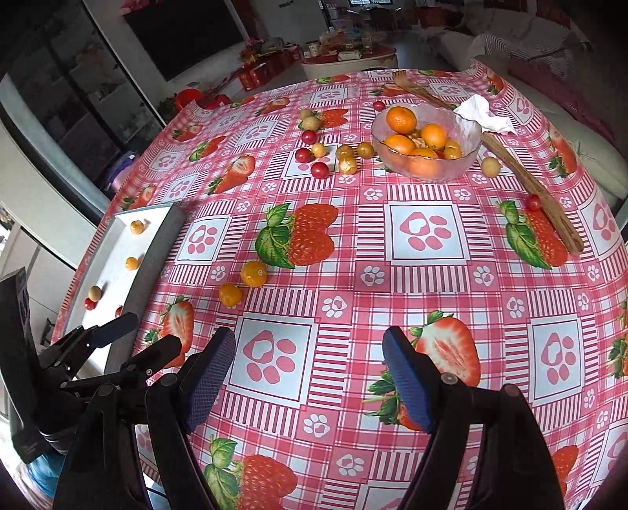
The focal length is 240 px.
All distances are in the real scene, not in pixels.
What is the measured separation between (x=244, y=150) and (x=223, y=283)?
0.249 meters

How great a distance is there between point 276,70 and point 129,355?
3647 millimetres

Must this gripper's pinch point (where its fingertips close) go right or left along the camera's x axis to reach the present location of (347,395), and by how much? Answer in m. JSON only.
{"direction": "right", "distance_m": 0.028}

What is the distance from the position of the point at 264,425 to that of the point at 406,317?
139mm

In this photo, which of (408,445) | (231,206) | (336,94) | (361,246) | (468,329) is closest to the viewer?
(408,445)

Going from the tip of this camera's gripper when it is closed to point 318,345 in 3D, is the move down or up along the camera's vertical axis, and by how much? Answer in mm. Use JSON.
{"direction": "down", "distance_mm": 23}

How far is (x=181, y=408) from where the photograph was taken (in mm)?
62

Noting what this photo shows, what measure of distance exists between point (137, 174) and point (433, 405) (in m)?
0.611

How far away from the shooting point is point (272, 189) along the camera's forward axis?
0.286 m

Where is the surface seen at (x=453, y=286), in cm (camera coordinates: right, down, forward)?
(11.6, 1.5, 16.7)

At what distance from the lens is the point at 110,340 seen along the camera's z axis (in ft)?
0.535

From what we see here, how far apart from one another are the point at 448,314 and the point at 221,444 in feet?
0.696

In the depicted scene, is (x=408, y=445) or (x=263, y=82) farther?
(x=263, y=82)

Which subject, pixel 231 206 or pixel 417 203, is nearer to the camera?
pixel 417 203

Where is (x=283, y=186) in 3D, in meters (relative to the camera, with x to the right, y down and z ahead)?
(-0.030, -0.100, 0.284)

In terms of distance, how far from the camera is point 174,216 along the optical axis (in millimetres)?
294

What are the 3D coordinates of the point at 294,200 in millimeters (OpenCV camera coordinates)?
(-15, -76, 265)

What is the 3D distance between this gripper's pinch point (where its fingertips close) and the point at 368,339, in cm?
6.2

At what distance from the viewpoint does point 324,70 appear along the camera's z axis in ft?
4.096

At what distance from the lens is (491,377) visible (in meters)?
0.124

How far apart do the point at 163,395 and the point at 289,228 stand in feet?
0.669

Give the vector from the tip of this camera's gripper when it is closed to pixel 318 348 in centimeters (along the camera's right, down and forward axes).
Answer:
(0.7, 2.5, 4.8)

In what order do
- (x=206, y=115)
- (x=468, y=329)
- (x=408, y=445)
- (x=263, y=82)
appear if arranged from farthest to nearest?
(x=263, y=82) → (x=206, y=115) → (x=468, y=329) → (x=408, y=445)

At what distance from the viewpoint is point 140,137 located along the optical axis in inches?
55.40

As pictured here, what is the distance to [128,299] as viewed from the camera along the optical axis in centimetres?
22.9

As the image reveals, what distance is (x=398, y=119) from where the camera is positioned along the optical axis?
0.219 metres
